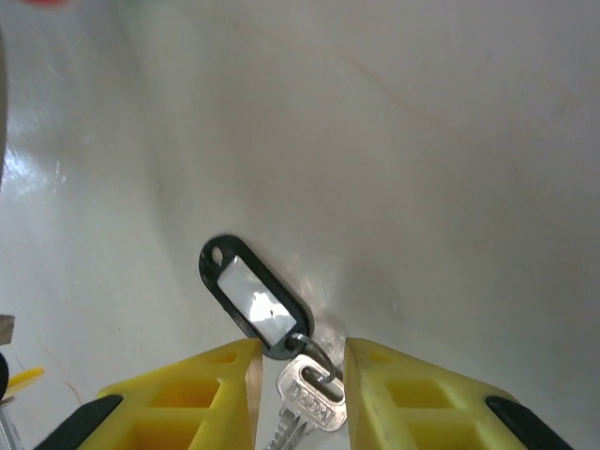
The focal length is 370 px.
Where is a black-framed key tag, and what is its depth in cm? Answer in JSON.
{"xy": [257, 300], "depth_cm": 12.4}
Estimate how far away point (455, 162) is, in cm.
9.5
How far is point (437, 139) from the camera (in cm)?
9.6
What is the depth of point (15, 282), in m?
0.187
